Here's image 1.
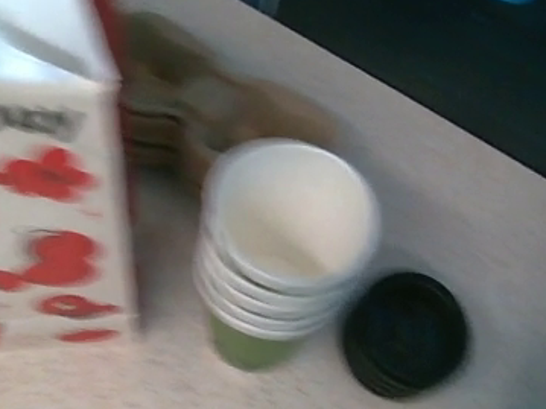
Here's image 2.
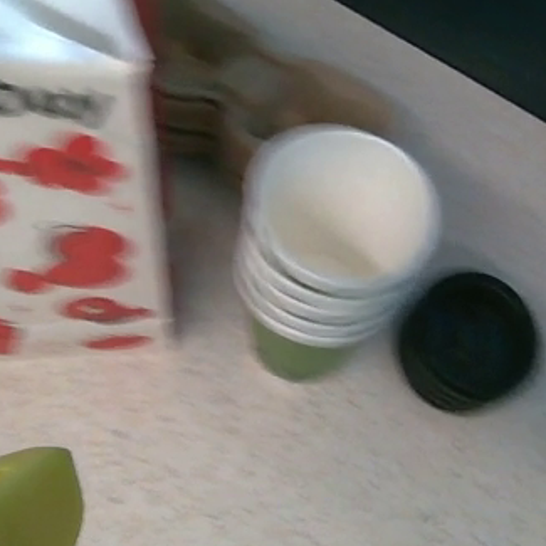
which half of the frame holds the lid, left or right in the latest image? right
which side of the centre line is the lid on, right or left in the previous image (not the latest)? right
